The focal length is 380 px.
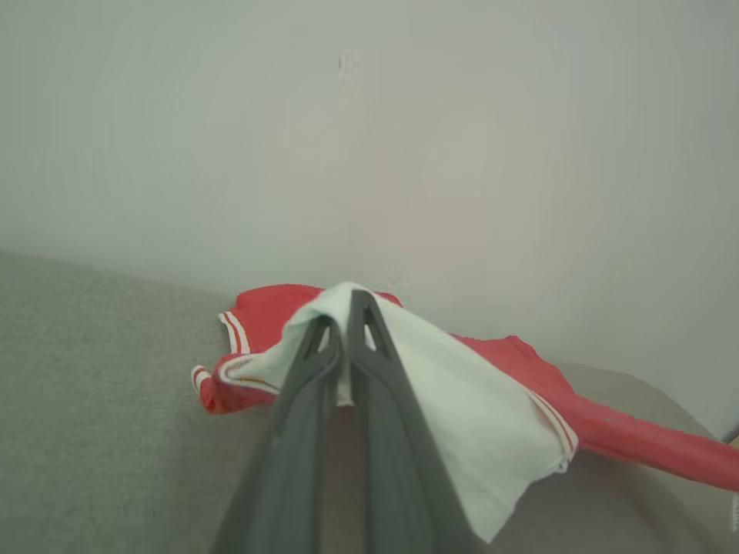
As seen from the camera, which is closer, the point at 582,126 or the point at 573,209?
the point at 582,126

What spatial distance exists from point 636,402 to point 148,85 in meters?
0.75

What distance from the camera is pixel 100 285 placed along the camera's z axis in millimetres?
309

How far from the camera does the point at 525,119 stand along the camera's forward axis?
0.54 meters

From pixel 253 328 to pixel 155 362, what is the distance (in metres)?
0.10

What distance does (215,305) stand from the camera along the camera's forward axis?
1.148ft

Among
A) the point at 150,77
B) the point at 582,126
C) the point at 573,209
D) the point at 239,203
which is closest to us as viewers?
the point at 150,77

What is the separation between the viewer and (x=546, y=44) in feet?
1.62

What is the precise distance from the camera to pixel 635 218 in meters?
0.66

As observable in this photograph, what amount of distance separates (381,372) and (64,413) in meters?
0.22

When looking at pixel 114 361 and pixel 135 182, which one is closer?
pixel 114 361

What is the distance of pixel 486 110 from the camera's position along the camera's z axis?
0.52 meters

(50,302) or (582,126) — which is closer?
(50,302)

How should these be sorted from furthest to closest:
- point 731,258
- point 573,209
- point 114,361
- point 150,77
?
point 731,258 → point 573,209 → point 150,77 → point 114,361

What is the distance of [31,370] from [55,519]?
10.3 cm

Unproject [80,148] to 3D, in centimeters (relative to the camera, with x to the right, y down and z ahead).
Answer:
(-34.8, -15.7, 42.2)

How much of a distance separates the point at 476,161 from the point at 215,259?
1.306 feet

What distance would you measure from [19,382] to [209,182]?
33.4cm

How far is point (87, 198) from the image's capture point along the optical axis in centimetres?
44.8

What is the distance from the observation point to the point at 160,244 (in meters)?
0.50

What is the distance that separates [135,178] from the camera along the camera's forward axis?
45.3 centimetres

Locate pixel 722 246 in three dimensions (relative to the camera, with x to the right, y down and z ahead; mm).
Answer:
(676, -58, 742)

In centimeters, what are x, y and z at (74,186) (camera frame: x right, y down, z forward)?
(-37.1, -11.5, 43.9)
